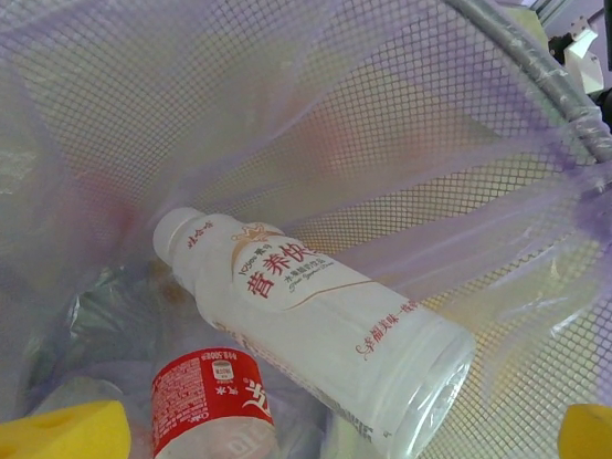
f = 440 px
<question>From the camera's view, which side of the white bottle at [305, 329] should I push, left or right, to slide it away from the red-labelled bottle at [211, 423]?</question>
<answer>Left</answer>
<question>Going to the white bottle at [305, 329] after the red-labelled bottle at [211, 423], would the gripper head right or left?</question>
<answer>Right</answer>
